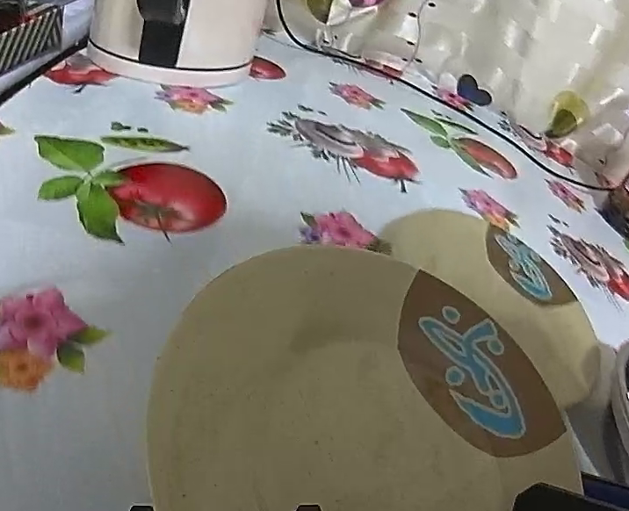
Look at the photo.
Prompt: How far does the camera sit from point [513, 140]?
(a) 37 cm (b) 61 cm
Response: (b)

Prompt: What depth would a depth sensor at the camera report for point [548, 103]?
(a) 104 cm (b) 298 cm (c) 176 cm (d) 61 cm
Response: (d)

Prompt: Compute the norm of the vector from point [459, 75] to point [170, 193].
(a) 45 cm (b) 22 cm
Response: (a)

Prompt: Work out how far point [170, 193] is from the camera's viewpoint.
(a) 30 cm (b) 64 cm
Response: (a)

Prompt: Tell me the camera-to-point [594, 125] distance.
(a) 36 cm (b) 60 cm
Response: (b)

